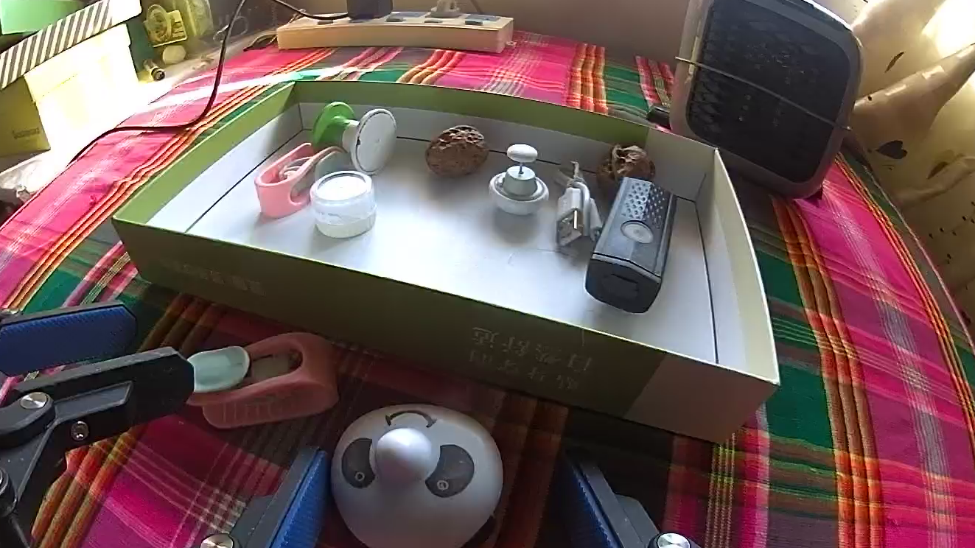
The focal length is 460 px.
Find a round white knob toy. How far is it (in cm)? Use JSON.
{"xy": [416, 473], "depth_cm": 10.0}
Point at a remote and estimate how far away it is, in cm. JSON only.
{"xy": [625, 274], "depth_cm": 14.5}
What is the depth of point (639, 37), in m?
0.421
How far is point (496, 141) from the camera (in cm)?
22.4
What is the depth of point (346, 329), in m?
0.141
